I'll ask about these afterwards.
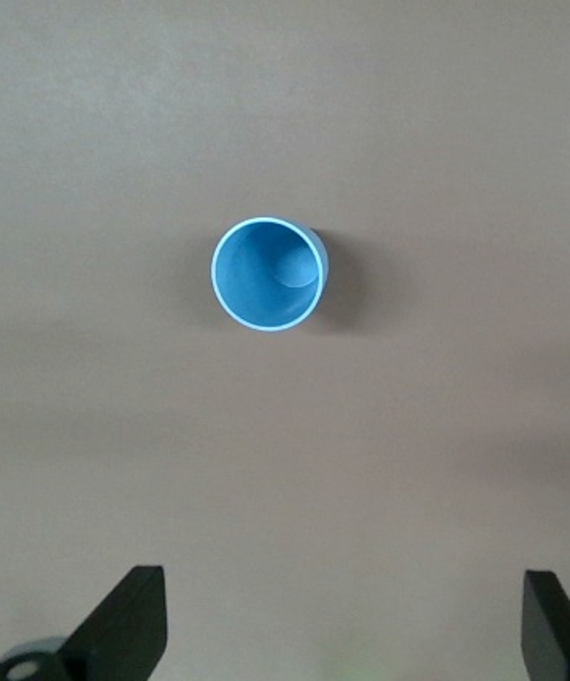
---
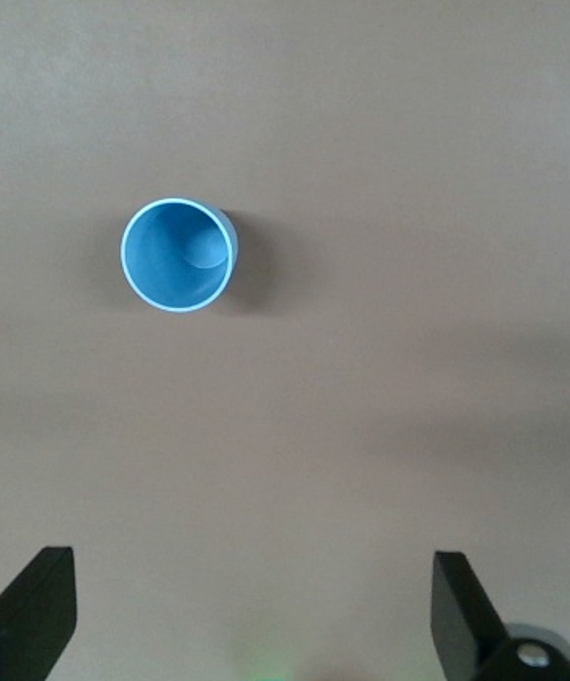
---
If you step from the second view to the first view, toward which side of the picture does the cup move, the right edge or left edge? Right edge
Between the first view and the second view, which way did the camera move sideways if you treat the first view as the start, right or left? Right
